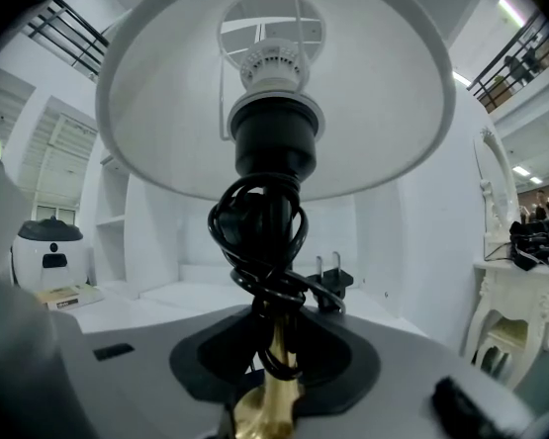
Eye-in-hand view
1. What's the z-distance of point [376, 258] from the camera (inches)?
13.7 inches from the camera.
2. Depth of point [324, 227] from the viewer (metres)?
Approximately 0.501 metres.
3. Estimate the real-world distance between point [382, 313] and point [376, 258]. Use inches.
Around 5.7 inches.
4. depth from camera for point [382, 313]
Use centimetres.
The depth is 25.4 centimetres.
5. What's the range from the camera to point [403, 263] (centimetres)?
Somewhere near 23.9 centimetres.
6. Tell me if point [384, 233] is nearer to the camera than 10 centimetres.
no
